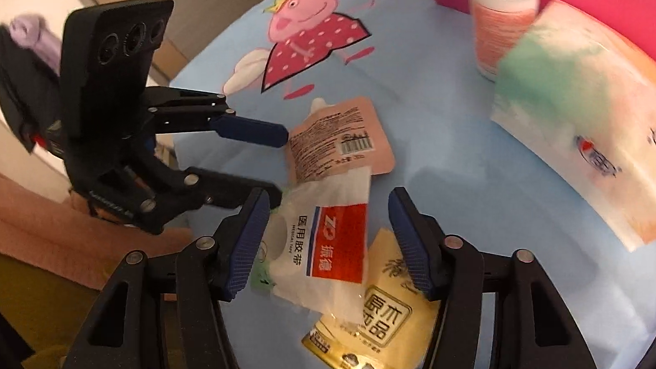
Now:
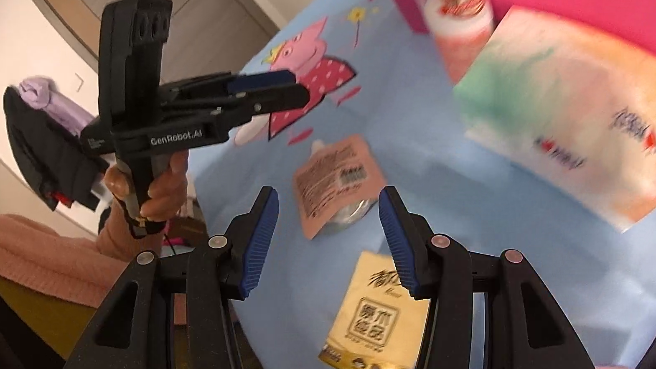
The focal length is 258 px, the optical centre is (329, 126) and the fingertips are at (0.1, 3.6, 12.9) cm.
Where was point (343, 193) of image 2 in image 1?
[343, 163]
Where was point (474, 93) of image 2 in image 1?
[516, 73]
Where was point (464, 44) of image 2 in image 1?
[508, 21]
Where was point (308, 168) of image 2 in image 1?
[306, 128]
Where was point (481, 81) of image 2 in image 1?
[526, 62]
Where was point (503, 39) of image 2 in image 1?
[550, 25]
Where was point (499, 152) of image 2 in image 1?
[525, 142]
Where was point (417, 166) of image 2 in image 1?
[429, 140]
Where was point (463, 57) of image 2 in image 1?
[504, 34]
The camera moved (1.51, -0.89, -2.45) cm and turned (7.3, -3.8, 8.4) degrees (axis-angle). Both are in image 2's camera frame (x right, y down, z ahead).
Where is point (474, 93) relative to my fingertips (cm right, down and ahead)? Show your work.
Match in image 1: (516, 73)
Lens distortion: too large to triangulate
Depth by eye ≈ 11.3 cm
Right of the camera ≈ 7.2 cm
Down from the camera ≈ -1.7 cm
From the fingertips = (right, down, depth) - fingertips = (7.2, -1.7, 11.3) - (0.1, 3.6, 12.9) = (7.1, -5.3, -1.6) cm
Between the fingers? no
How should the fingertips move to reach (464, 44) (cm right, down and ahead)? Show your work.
Match in image 1: (508, 21)
Lens distortion: too large to triangulate
Depth by eye ≈ 13.2 cm
Right of the camera ≈ 8.0 cm
Down from the camera ≈ -4.9 cm
From the fingertips = (right, down, depth) - fingertips = (8.0, -4.9, 13.2) - (0.1, 3.6, 12.9) = (7.9, -8.5, 0.3) cm
Between the fingers? no
